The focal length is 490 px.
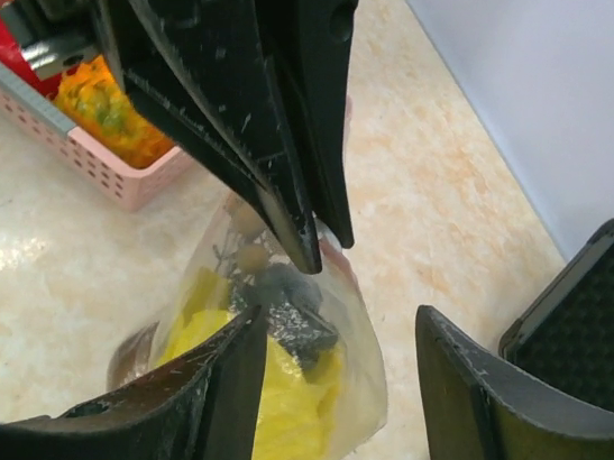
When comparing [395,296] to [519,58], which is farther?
[519,58]

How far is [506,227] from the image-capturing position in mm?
667

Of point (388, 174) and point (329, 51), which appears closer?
point (329, 51)

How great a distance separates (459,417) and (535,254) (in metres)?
0.65

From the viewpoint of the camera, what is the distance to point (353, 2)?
10.5cm

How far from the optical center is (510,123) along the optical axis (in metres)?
0.75

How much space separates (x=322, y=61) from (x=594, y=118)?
67.2 cm

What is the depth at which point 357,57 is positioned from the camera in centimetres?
70.9

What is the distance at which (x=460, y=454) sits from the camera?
0.09m

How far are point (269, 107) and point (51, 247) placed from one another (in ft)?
1.26

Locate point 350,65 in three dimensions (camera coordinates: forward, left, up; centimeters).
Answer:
(69.4, -6.4, 23.3)

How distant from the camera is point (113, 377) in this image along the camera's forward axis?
0.39 meters

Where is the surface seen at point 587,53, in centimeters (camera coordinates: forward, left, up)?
(63.0, -38.2, 24.1)

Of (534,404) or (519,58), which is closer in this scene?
(534,404)

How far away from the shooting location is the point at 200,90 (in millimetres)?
98

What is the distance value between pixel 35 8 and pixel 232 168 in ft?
0.20

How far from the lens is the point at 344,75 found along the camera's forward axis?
117 millimetres

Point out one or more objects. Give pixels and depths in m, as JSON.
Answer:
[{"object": "pink basket", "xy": [81, 143], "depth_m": 0.395}]
